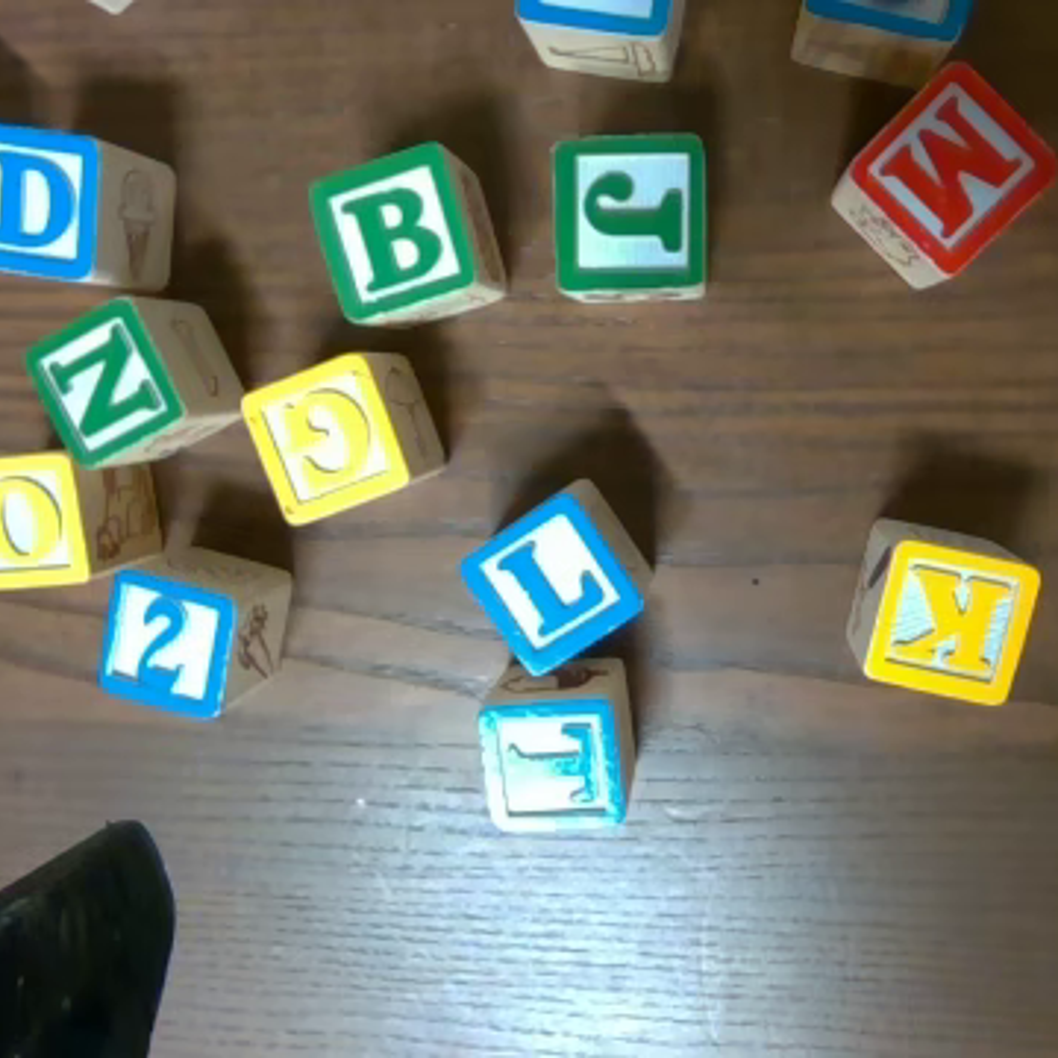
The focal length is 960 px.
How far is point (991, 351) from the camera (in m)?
0.216
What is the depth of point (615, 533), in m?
0.211
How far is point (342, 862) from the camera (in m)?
0.252
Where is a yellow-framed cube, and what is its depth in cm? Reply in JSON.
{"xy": [60, 524], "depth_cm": 21.2}
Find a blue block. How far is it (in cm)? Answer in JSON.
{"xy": [33, 171], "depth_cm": 20.0}
